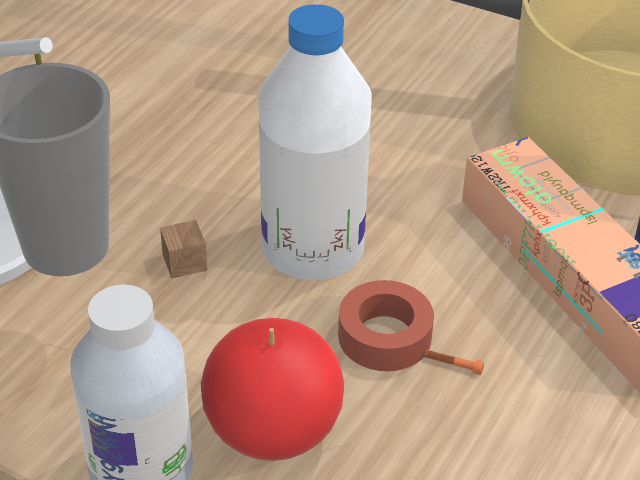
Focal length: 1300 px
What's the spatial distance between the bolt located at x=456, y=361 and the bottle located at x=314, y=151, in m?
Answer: About 0.143 m.
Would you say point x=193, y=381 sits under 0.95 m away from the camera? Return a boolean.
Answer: True
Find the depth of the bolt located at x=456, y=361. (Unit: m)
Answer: The depth is 0.734 m.
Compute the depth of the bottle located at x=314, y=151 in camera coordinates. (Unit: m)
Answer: Roughly 0.721 m.
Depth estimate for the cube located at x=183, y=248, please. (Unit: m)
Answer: It's 0.775 m away.
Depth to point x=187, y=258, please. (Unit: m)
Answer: It's 0.782 m away.
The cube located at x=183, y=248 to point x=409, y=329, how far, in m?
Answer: They're about 0.146 m apart.
